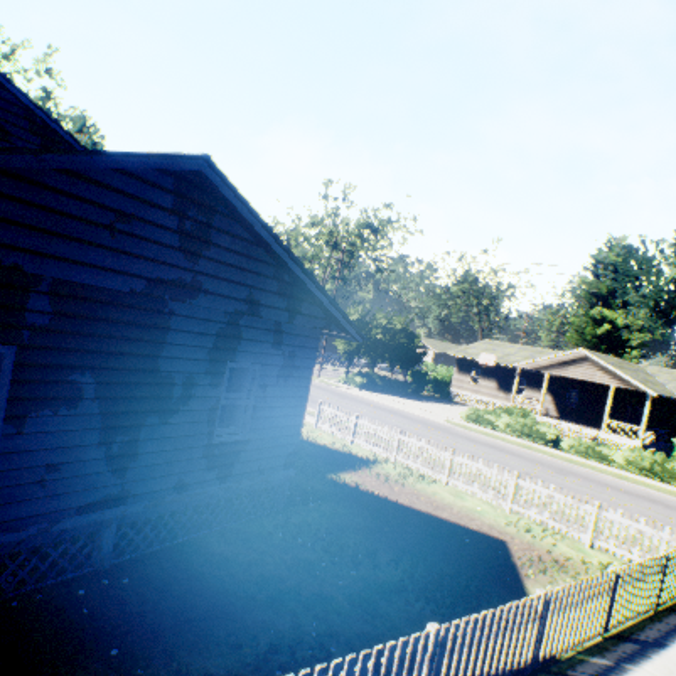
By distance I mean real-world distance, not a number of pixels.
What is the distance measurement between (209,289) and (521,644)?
743cm

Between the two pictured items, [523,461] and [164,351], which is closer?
[164,351]

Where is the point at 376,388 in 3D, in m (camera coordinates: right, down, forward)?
(3.54, 4.70, 48.98)

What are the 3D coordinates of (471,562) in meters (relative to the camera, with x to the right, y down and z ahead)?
(2.97, 5.03, 11.88)

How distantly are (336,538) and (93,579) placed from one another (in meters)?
5.15

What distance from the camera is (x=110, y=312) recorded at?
7.91 m

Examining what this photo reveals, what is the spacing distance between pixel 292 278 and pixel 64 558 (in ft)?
21.4

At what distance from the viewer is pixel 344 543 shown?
1145cm

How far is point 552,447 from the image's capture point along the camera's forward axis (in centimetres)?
3278

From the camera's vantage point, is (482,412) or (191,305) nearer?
(191,305)

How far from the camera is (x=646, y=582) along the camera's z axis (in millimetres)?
10497

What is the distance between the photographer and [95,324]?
7.74 meters

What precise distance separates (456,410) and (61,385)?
130 feet

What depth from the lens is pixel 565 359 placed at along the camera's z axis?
4080cm

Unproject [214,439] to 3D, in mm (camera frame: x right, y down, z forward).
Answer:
(-2359, 1960, 10311)

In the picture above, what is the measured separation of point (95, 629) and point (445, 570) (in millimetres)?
6911

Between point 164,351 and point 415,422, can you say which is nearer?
point 164,351

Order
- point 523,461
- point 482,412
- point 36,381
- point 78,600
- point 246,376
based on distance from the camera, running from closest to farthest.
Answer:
point 36,381
point 78,600
point 246,376
point 523,461
point 482,412

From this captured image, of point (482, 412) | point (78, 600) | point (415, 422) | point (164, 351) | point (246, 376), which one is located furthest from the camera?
point (482, 412)

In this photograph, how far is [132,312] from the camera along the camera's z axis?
27.0ft

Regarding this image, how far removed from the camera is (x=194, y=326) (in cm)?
939

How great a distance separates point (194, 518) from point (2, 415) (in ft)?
15.0

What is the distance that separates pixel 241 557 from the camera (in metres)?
9.96
